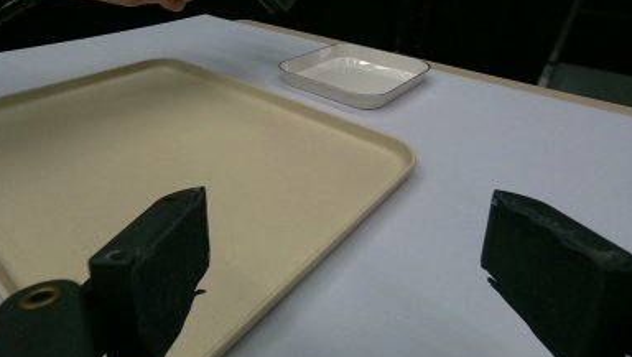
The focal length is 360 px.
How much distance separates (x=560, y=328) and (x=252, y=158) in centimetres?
25.4

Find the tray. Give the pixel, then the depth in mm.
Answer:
(158, 162), 292 mm

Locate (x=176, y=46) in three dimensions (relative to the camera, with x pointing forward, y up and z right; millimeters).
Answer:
(540, 201, -212)

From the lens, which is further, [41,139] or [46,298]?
[41,139]

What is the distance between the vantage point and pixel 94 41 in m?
0.554

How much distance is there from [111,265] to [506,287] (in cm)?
8.7

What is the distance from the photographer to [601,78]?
1.516 metres

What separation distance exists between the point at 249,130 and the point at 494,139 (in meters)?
0.233

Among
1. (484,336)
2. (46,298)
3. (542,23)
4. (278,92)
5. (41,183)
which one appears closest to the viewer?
(46,298)

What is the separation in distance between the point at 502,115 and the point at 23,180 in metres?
0.441

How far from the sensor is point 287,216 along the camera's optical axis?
0.801 feet

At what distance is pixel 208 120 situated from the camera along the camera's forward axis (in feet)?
1.145

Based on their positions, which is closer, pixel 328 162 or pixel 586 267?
pixel 586 267

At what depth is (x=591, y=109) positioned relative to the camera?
0.396 metres

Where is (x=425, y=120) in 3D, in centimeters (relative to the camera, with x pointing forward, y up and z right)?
(36.8, 5.9, 11.2)

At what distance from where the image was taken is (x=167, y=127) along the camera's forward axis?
33.8 centimetres

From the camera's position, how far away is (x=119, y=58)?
49.5cm

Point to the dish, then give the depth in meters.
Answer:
(354, 74), 0.464 meters

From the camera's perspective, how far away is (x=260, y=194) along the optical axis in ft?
0.858
